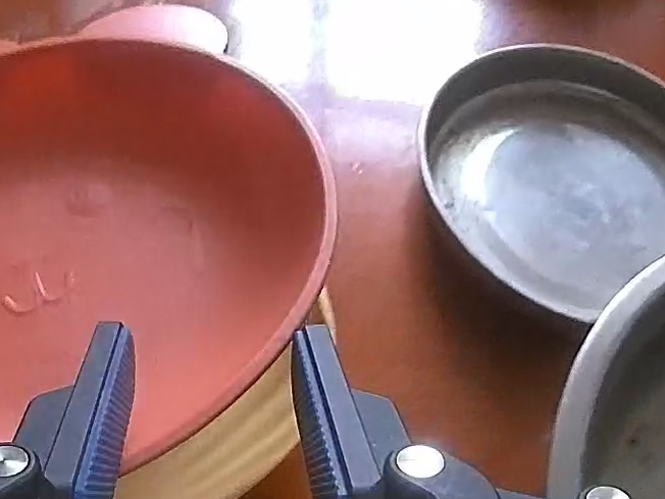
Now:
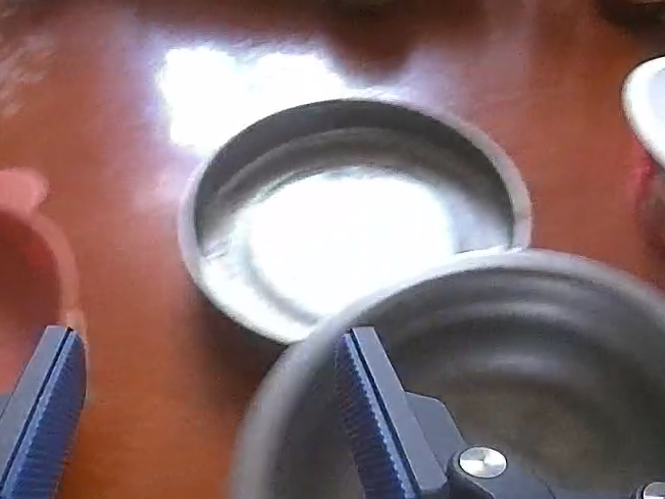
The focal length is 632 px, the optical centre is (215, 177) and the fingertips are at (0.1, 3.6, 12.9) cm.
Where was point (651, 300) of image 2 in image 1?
out of view
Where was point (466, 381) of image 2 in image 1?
out of view
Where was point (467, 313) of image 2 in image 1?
out of view
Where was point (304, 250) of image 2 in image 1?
[530, 208]
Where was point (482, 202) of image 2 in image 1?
out of view
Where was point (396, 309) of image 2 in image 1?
out of view
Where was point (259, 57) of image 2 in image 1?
out of view
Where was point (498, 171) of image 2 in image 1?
out of view
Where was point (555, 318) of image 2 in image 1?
out of view
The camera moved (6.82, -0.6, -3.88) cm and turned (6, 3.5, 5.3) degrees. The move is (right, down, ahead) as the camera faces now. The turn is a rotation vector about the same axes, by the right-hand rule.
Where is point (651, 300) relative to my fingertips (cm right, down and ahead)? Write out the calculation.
Match in image 1: out of view, so can't triangulate
Depth ~ 15.3 cm
Right of the camera ~ 13.0 cm
Down from the camera ~ 3.7 cm
Offset = (right, down, depth) - fingertips = (13.0, 3.7, 15.3) - (0.1, 3.6, 12.9) = (12.9, 0.1, 2.4) cm
If I closed now, would that point be between the fingertips? no
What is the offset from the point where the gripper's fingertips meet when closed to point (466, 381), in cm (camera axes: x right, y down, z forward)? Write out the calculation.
Match in image 1: out of view, so can't triangulate
Depth ~ 18.3 cm
Right of the camera ~ 8.0 cm
Down from the camera ~ 6.5 cm
Offset = (right, down, depth) - fingertips = (8.0, 6.5, 18.3) - (0.1, 3.6, 12.9) = (7.9, 2.9, 5.4) cm
If I closed now, would that point be between the fingertips? no
